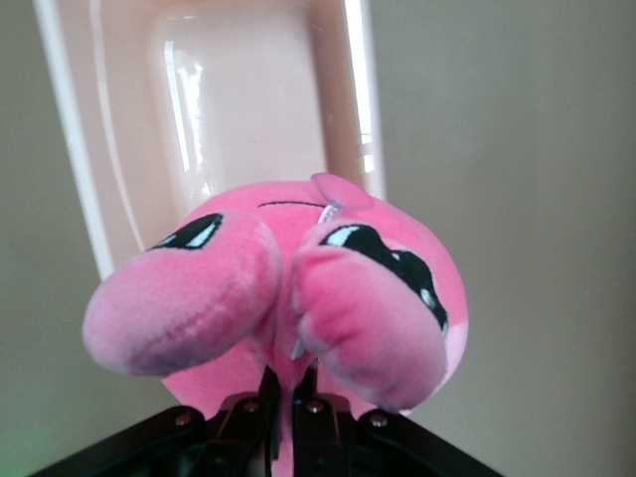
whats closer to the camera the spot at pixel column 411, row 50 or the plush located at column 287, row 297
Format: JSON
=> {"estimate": "plush located at column 287, row 297"}
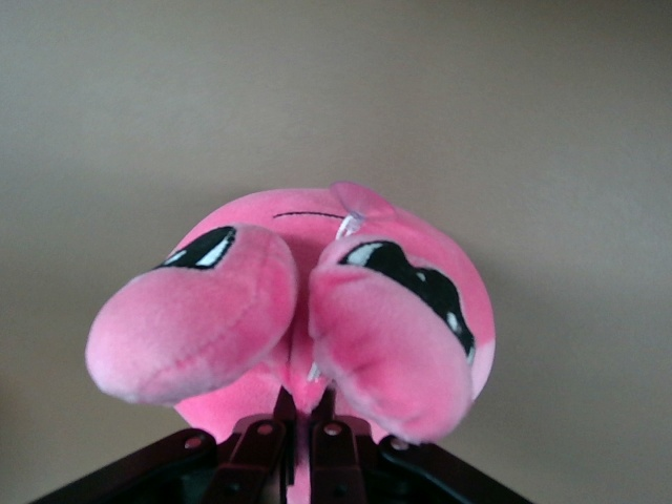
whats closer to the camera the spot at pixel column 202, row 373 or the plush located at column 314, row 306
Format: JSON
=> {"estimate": "spot at pixel column 202, row 373"}
